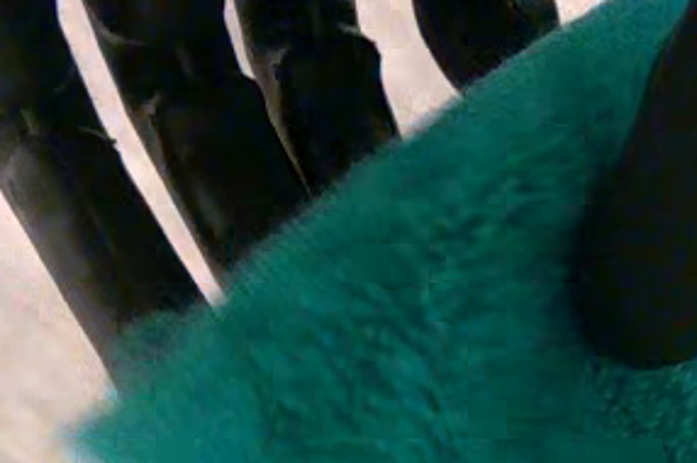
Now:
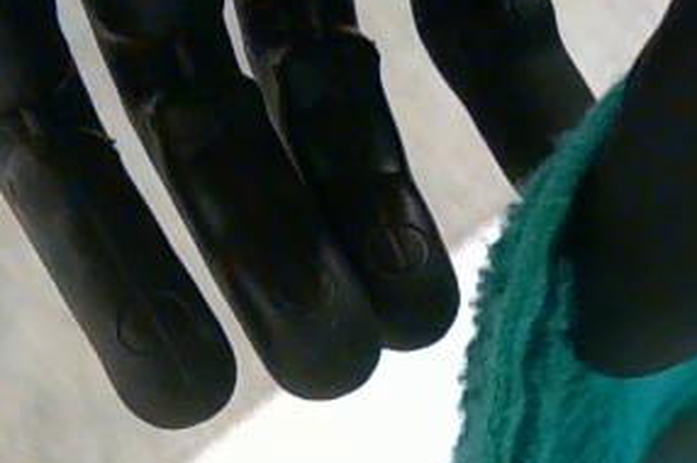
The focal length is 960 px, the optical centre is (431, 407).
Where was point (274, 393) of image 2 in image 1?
out of view
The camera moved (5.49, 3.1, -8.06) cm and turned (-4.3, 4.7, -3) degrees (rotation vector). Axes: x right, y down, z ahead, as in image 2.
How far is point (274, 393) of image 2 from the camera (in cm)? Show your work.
In image 1: out of view, so can't triangulate
Estimated depth ~ 74.2 cm
